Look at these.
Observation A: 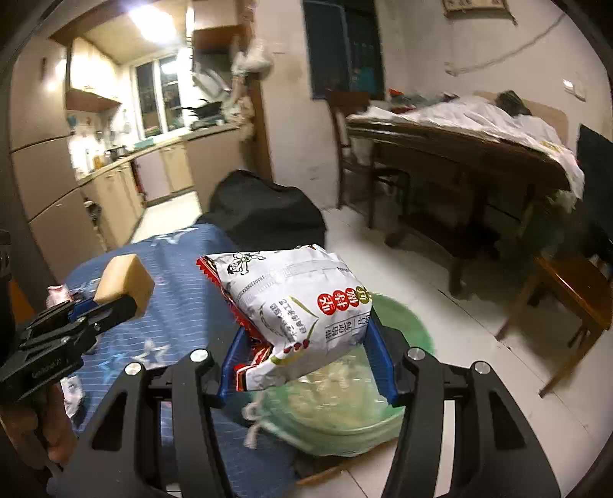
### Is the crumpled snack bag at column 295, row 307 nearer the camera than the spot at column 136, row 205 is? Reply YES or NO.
YES.

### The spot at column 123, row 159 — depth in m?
About 1.844 meters.

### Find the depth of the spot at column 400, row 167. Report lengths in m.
About 0.871 meters.

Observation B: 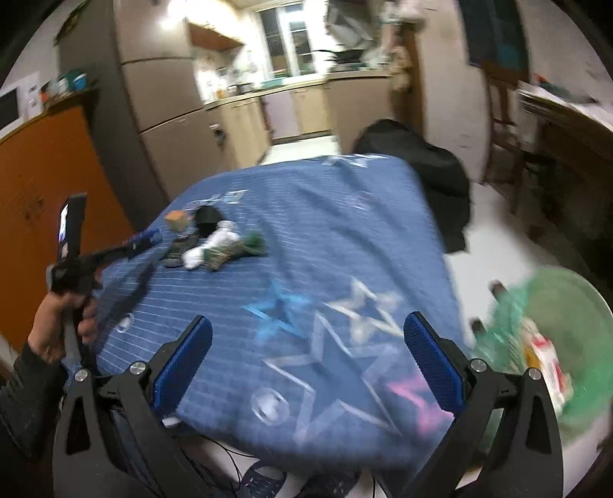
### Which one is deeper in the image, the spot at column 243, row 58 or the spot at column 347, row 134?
The spot at column 243, row 58.

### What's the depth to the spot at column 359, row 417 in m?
About 0.135 meters.

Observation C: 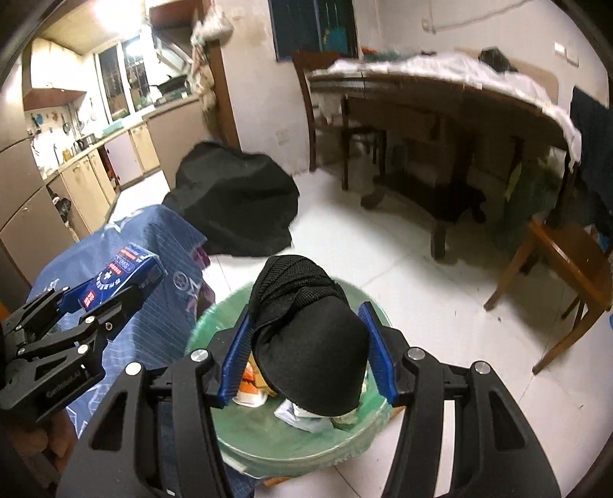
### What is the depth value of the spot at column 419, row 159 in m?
About 0.958 meters.

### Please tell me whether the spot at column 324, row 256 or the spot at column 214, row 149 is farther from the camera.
The spot at column 214, row 149.

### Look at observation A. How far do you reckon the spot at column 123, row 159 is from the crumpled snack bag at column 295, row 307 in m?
About 2.897 meters.

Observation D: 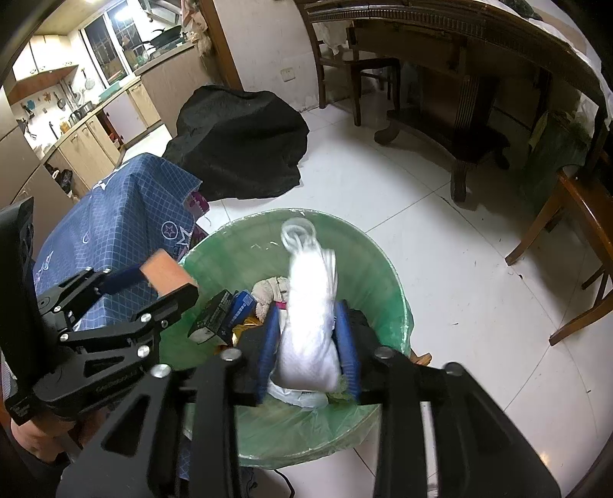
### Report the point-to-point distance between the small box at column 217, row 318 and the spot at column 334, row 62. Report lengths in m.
About 1.434 meters.

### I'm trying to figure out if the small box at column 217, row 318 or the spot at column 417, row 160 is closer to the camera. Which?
The small box at column 217, row 318.

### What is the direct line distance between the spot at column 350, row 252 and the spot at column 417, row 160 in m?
About 0.970 meters.

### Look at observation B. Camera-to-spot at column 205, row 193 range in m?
About 0.527 meters.

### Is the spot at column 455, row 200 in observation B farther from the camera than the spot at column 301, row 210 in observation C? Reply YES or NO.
NO.

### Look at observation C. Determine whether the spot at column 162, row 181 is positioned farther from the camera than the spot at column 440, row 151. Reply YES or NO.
YES.

